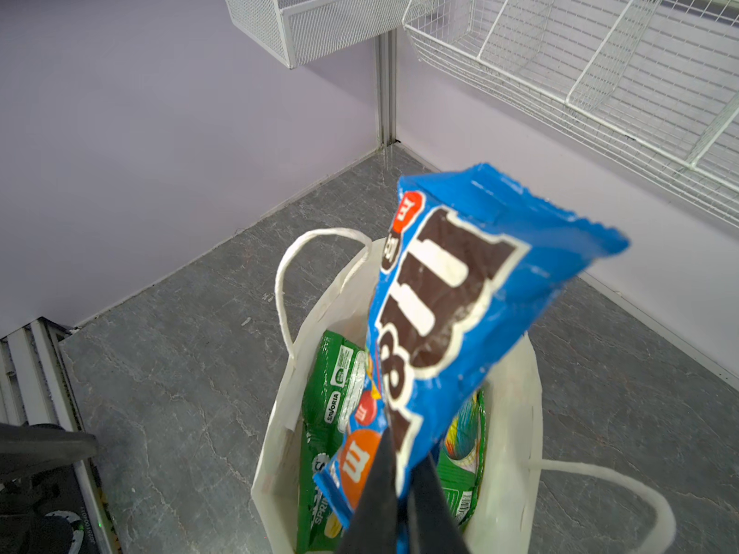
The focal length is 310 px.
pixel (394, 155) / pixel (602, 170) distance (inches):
17.1
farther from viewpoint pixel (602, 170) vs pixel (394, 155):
pixel (394, 155)
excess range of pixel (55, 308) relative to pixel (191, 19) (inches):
5.2
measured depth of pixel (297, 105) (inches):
23.7
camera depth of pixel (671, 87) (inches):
12.5
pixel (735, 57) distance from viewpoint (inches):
10.6
